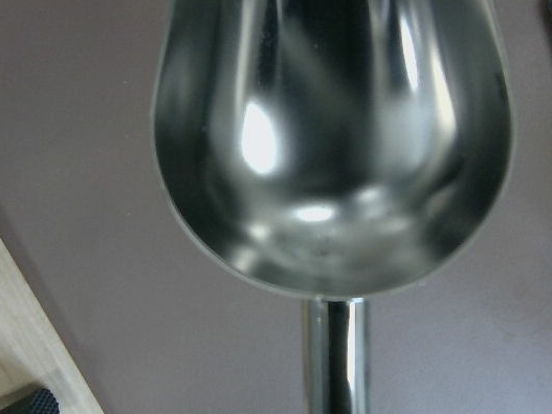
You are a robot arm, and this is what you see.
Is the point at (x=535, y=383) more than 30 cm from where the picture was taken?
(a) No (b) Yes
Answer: b
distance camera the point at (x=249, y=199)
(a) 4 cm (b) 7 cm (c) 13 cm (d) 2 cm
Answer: c
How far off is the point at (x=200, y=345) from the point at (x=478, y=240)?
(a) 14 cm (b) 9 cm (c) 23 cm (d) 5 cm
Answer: c
